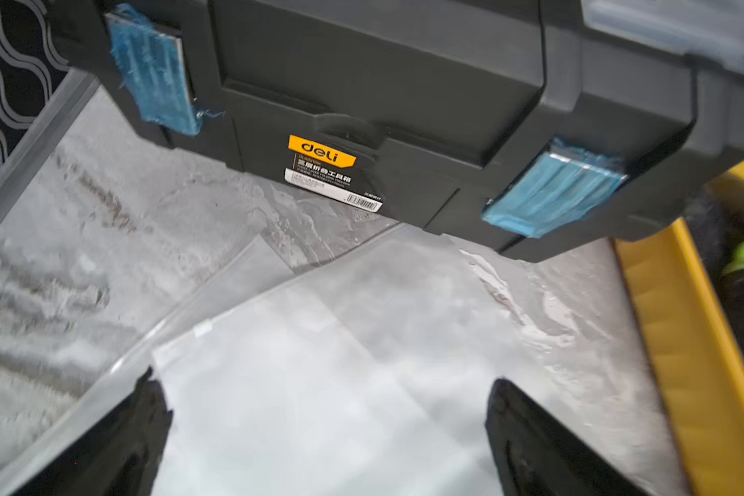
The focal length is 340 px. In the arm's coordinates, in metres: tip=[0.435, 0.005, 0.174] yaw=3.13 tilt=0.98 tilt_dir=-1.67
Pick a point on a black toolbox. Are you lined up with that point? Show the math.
Black toolbox: at (373, 56)
Going straight down, the gripper lands at: (297, 405)
Gap right in the picture ≈ 0.023 m
Gap up in the picture ≈ 0.139 m
Picture right, in the arm's axes = (cos(yaw), sin(yaw)) = (cos(3.13), sin(3.13)) = (-1.000, 0.012)
Picture up, in the arm's axes = (-sin(yaw), cos(yaw)) = (-0.012, -1.000)
Move = gap right × picture right + gap up × picture up = 0.023 × (-1.000, 0.012) + 0.139 × (-0.012, -1.000) = (-0.025, -0.139) m
Target = tip + move = (0.435, 0.005) + (-0.025, -0.139) = (0.410, -0.134) m
Length of the move = √((-0.025)² + (-0.139)²) = 0.141 m
Lined up (within 0.02 m)? 0.141 ≥ 0.02, so no
